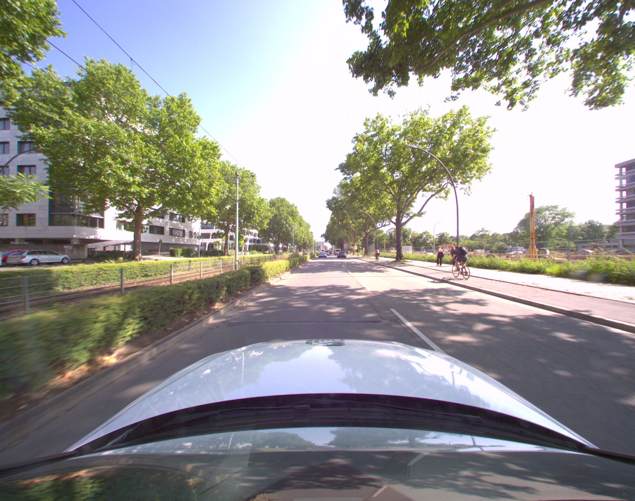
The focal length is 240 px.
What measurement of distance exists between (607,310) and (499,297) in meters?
2.46

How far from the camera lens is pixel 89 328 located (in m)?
2.89

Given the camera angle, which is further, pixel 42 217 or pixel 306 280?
pixel 42 217

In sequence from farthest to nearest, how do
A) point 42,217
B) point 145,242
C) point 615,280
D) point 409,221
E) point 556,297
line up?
point 145,242, point 42,217, point 409,221, point 615,280, point 556,297

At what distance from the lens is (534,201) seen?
62.5 m

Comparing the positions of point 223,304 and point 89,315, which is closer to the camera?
point 89,315

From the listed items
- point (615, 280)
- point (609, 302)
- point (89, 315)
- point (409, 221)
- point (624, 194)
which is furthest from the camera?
point (624, 194)

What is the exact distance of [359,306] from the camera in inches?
257

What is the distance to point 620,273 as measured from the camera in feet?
30.8

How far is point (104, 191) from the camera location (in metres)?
22.3

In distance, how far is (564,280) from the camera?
10.6 metres

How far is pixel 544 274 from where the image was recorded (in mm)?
12747

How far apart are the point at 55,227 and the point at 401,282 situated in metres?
44.9

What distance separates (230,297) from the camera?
24.1ft

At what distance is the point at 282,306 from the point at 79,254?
3262 cm

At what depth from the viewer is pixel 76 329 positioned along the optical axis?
8.93 ft

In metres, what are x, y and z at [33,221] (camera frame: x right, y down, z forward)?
(-43.70, -4.16, 36.05)

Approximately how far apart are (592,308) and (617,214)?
108853 millimetres

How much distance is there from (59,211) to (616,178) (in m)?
135

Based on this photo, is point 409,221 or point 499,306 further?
point 409,221

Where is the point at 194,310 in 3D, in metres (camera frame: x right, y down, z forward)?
(-2.85, 1.36, 5.30)

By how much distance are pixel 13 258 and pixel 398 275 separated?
105 feet

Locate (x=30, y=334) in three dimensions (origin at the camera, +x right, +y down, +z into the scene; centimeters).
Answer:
(-289, 83, 236)
